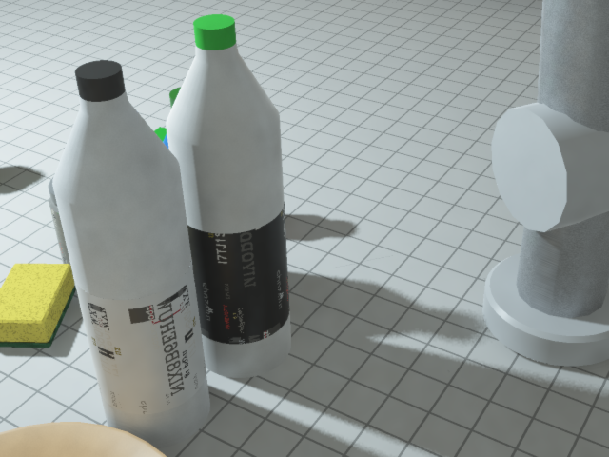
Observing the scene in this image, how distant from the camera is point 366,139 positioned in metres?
1.12

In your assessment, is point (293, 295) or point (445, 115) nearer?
point (293, 295)

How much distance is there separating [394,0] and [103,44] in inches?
20.45

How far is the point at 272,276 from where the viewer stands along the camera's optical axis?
2.345 ft

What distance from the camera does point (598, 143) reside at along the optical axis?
65.8 centimetres

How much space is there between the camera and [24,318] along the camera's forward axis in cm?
78.6

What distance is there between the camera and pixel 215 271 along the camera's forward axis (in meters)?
0.70

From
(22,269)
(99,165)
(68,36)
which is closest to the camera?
(99,165)

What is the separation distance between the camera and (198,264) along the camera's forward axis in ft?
2.30

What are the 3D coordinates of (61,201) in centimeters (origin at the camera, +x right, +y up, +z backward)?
(-16.4, 1.8, -57.9)

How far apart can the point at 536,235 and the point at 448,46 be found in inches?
27.19

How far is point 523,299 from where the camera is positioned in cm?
78.2

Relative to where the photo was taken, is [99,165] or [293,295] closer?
[99,165]

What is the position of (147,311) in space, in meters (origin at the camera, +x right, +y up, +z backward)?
(-0.113, -0.060, -0.618)

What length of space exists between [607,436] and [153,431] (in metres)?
0.36

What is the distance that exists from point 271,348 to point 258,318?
0.04 metres

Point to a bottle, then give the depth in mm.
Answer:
[232, 205], 658 mm

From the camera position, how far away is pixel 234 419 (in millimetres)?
720
